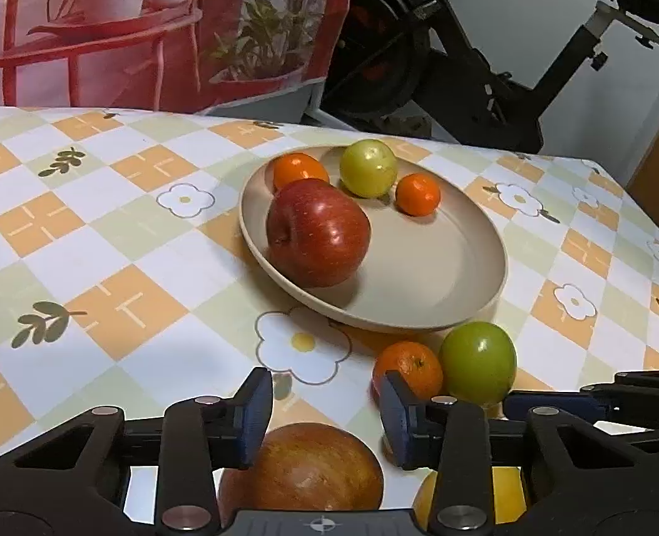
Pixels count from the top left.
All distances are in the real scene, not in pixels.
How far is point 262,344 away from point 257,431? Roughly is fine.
Estimated: 6 inches.
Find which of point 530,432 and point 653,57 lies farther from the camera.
Looks like point 653,57.
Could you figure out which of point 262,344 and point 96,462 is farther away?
The more distant is point 262,344.
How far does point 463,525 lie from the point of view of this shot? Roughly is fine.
Maybe 2 inches.
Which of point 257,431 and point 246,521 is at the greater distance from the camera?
Point 257,431 is further away.
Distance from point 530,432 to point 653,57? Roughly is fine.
58 inches
